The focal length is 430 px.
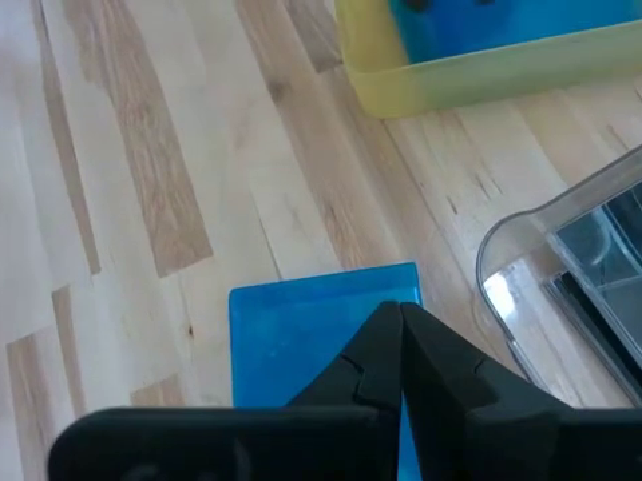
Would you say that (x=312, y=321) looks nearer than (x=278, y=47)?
Yes

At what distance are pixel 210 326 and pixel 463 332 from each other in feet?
0.597

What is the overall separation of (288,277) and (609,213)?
8.83 inches

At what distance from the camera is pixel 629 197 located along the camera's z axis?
0.268m

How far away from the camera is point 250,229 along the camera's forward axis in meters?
0.343

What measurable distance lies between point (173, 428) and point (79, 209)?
1.294ft

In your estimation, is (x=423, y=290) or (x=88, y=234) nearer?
(x=423, y=290)

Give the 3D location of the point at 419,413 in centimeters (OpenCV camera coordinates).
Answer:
(1.9, 3.3, 8.1)

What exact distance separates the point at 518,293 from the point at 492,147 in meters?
0.113

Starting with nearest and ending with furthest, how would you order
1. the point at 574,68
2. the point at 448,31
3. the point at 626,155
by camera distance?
the point at 626,155, the point at 574,68, the point at 448,31

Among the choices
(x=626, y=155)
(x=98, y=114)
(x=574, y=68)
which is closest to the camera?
(x=626, y=155)

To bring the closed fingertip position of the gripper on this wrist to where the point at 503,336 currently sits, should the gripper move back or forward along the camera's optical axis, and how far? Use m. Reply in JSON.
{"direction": "forward", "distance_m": 0.175}

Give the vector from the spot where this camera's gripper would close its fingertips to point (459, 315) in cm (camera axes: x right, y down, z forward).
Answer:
(7.6, 3.3, 18.5)

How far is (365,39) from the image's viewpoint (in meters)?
0.374

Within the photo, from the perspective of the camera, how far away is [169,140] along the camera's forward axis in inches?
15.05

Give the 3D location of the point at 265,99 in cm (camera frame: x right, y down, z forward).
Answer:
(-4.6, -12.0, 37.6)

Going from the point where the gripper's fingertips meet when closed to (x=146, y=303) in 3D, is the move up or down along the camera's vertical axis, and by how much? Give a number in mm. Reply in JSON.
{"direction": "down", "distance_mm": 29}

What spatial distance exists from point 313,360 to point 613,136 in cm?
27.3

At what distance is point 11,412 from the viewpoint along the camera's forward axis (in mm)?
337

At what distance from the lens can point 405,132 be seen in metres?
0.341

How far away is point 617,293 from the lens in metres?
0.252

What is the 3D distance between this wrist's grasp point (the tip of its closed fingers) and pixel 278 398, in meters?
0.197

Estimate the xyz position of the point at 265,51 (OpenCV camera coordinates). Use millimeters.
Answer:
(-48, -168, 391)

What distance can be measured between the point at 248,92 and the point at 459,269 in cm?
23.3

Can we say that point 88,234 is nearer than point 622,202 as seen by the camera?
No

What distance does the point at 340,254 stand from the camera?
323 millimetres

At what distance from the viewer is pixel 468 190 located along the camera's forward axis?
1.039 feet
